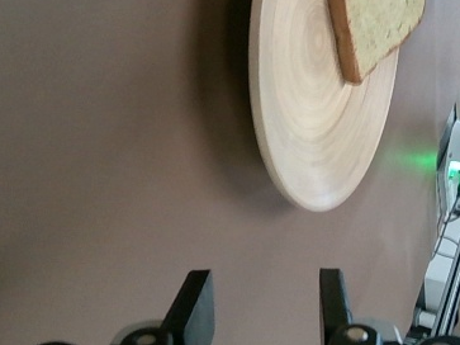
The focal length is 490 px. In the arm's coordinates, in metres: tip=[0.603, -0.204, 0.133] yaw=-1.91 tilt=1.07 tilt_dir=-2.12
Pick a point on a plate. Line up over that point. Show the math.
Plate: at (313, 53)
Where the gripper would land: (23, 211)
Gap right in the picture ≈ 0.266 m
Gap up in the picture ≈ 0.036 m
Picture right, in the arm's axes = (cos(yaw), sin(yaw)) = (cos(-1.91), sin(-1.91)) = (-0.333, -0.943)
Picture up, in the arm's axes = (-sin(yaw), cos(yaw)) = (0.943, -0.333)
Move = gap right × picture right + gap up × picture up = 0.266 × (-0.333, -0.943) + 0.036 × (0.943, -0.333) = (-0.055, -0.263) m
Goal = tip + move = (0.603, -0.204) + (-0.055, -0.263) = (0.548, -0.467) m
Distance to move = √((-0.055)² + (-0.263)²) = 0.269 m
Lined up already (within 0.02 m)? 0.269 ≥ 0.02, so no
